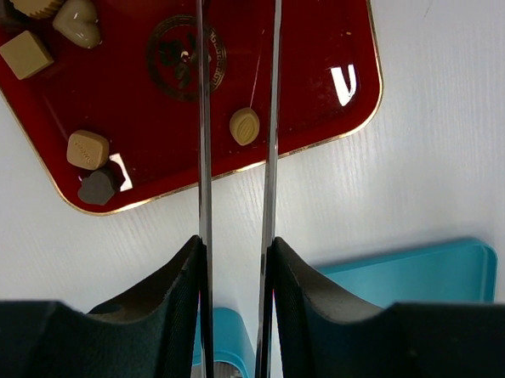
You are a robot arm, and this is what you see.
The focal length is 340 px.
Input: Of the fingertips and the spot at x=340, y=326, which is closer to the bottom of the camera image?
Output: The spot at x=340, y=326 is nearer the bottom of the camera image than the fingertips.
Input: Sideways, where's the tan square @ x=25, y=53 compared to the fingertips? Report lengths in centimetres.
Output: 14 centimetres to the left or so.
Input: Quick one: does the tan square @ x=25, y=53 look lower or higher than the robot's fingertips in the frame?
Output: The tan square @ x=25, y=53 is higher in the frame.
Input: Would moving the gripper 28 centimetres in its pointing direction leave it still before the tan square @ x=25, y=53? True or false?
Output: False
